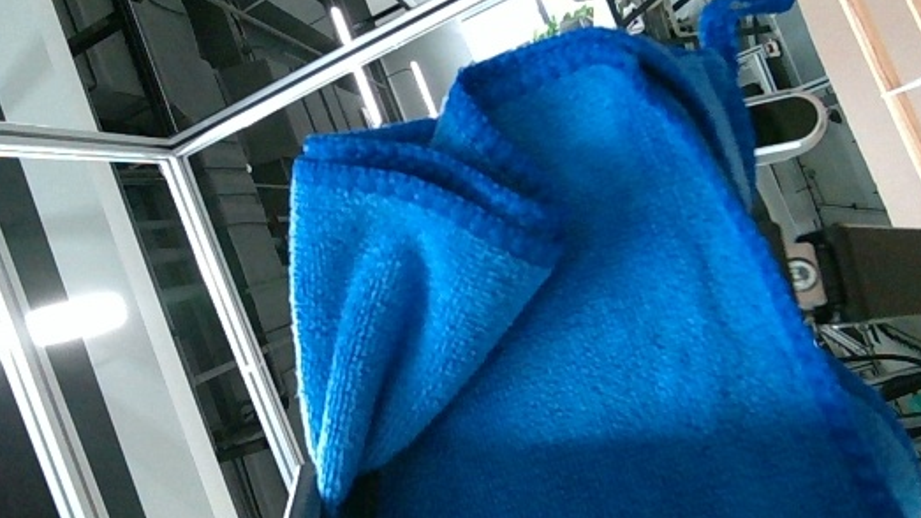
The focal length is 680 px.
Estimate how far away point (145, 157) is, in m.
1.301
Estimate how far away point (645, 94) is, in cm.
14.8
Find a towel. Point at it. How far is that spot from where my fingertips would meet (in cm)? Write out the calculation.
Where the fingertips would meet: at (338, 501), depth ≈ 16.4 cm
Towel: at (624, 356), depth ≈ 14.5 cm
Ahead = object depth - fingertip depth = 14.5 - 16.4 = -1.9 cm
Right of the fingertips ≈ 6.2 cm
Down from the fingertips ≈ -3.8 cm
Total distance = √(ahead² + right² + down²) = √((-1.9)² + 6.2² + (-3.8)²) = 7.5 cm
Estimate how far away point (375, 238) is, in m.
0.141
